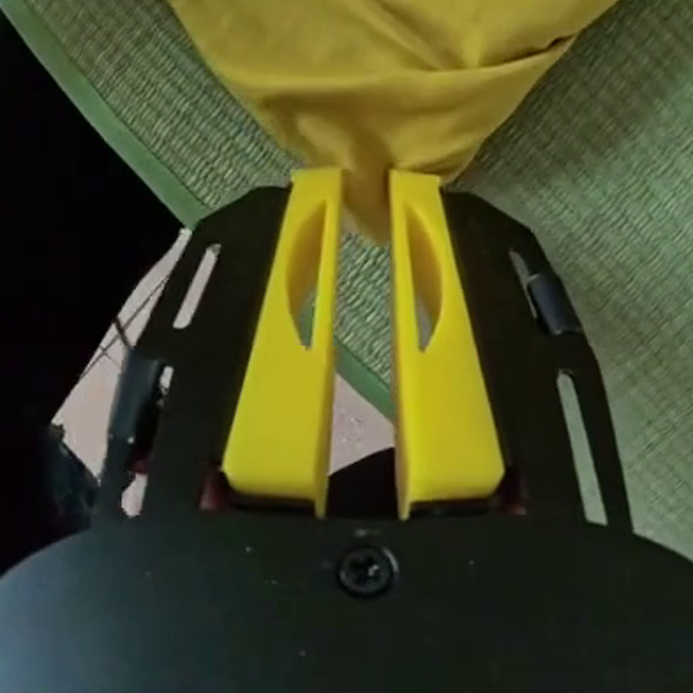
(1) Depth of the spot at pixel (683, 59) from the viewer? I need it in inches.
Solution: Approx. 6.9 inches
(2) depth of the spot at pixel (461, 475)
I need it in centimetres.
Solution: Approx. 6.9 centimetres
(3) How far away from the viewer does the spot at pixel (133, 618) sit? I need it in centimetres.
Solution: Approx. 5.1 centimetres
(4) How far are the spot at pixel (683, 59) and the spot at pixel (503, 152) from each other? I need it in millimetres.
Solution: Approx. 103 millimetres
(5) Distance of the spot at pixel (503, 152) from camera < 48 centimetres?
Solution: Yep
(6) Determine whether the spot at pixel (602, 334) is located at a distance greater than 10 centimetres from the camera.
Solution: Yep
